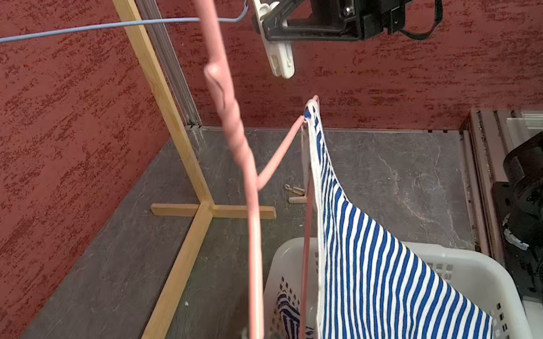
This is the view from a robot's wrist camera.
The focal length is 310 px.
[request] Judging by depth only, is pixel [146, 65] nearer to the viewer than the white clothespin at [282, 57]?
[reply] nope
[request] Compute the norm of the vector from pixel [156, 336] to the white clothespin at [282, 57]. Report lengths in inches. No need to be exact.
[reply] The distance is about 16in.
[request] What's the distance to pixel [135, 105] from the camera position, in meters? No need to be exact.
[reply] Pixel [135, 105] sits about 0.76m away.
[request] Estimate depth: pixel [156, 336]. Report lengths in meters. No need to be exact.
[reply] Looks like 0.46m.
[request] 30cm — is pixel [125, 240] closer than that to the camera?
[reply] nope
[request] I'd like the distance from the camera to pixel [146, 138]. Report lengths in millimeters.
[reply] Looks like 800mm.
